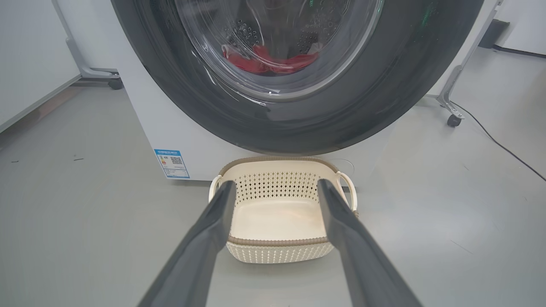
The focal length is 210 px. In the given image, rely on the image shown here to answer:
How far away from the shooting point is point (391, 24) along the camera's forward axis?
300 millimetres

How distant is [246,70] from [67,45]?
3.002ft

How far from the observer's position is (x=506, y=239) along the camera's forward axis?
0.57 m

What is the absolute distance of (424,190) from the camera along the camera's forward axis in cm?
67.8

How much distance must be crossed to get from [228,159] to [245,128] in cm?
13.6

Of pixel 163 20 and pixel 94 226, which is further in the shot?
pixel 94 226

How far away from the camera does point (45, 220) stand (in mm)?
417

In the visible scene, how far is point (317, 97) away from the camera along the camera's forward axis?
0.38m

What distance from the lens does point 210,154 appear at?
493 mm

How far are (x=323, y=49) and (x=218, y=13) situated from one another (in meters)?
0.19

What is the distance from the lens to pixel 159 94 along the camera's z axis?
392 millimetres

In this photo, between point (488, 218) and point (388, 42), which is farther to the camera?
point (488, 218)

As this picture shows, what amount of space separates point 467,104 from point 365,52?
3.836ft

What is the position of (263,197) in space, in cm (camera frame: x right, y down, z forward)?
(-2.6, 8.6, 53.0)

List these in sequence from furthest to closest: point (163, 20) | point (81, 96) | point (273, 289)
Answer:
point (81, 96)
point (273, 289)
point (163, 20)

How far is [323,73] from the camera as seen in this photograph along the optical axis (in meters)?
0.38

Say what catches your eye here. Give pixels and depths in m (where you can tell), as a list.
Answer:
- washing machine door [298, 128]
- clothes [273, 65]: 0.395 m

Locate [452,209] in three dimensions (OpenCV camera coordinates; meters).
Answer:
(0.549, 0.142, 0.627)
